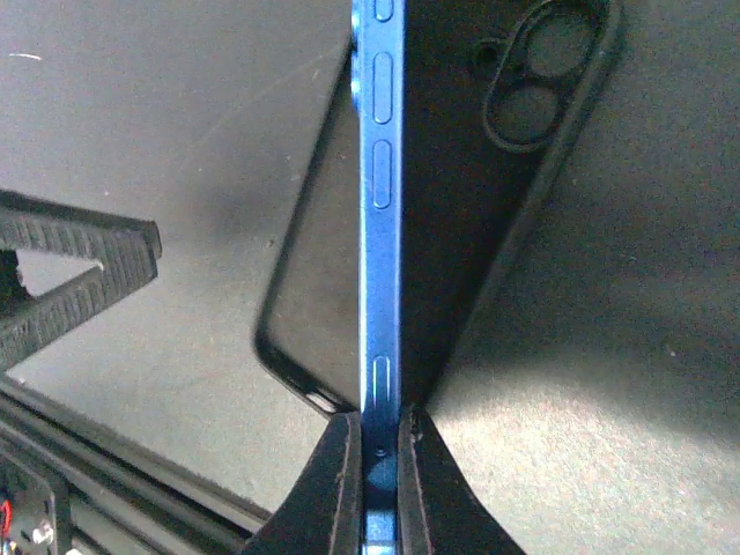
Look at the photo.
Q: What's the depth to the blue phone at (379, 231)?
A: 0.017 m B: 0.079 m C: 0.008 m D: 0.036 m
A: B: 0.079 m
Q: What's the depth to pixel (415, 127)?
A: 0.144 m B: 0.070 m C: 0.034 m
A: A: 0.144 m
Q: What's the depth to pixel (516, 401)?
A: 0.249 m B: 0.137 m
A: B: 0.137 m
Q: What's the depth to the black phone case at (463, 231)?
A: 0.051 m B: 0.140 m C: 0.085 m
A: B: 0.140 m
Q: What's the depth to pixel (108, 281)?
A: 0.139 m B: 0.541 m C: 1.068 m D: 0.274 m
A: A: 0.139 m
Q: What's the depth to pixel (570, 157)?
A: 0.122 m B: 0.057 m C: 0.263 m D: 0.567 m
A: A: 0.122 m
